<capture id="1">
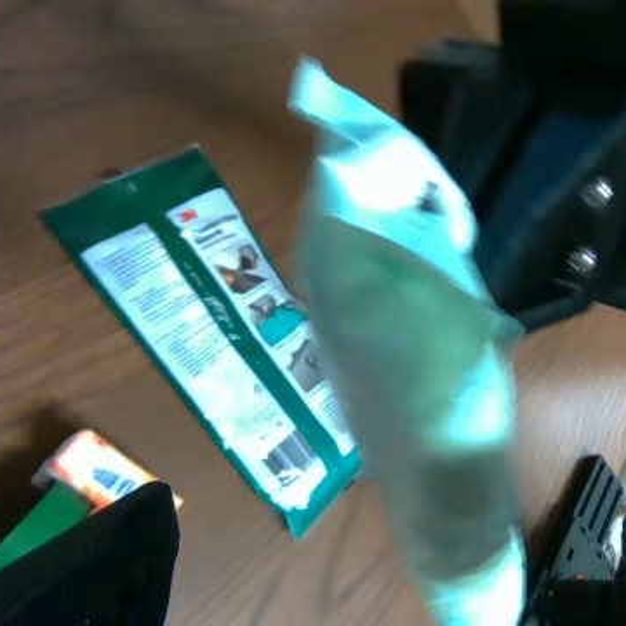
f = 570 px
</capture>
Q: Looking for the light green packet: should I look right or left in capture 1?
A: Left.
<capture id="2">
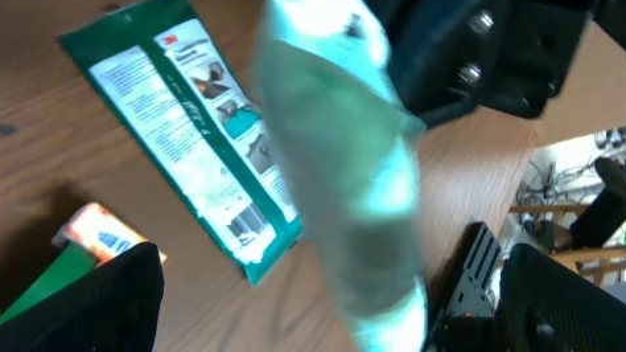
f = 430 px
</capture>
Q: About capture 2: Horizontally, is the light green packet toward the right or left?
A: Left.
